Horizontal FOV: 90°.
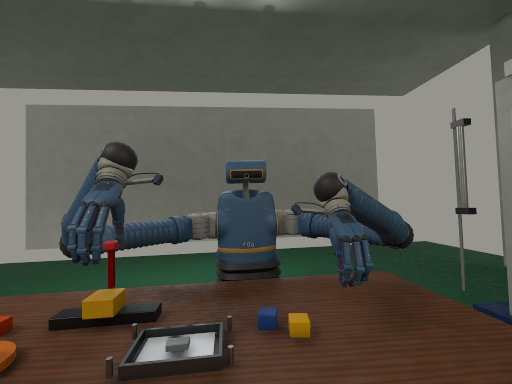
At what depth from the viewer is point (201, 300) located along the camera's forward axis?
0.875 m

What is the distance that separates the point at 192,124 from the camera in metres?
8.011

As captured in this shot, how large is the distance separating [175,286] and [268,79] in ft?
19.039

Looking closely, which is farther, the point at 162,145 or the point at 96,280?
the point at 162,145

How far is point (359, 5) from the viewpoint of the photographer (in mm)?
3760

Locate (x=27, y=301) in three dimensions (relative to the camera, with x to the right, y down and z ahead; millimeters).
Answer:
(-814, 390, 915)

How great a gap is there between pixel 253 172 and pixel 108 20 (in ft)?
14.073

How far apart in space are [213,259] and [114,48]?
14.348 feet

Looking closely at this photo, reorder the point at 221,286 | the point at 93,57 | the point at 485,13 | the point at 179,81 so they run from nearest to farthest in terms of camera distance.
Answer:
1. the point at 221,286
2. the point at 485,13
3. the point at 93,57
4. the point at 179,81

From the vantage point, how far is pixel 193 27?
4.122m

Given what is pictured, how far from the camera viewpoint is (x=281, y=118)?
27.413 ft

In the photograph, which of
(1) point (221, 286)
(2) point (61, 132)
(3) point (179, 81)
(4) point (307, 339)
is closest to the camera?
(4) point (307, 339)

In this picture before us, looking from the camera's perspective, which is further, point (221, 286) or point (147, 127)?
point (147, 127)

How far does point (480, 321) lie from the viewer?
672mm

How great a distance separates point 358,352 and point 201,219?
2.898ft

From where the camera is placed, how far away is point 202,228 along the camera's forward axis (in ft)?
4.141

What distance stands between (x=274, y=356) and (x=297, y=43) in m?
5.129

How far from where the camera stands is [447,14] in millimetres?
4003

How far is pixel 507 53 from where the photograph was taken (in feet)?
13.385

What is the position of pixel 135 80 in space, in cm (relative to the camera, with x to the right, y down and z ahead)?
(-273.0, -252.7, 581.8)

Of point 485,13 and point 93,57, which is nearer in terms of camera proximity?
point 485,13

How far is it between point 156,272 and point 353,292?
424.3cm

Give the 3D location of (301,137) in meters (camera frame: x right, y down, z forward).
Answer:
(1.490, -1.785, 8.410)
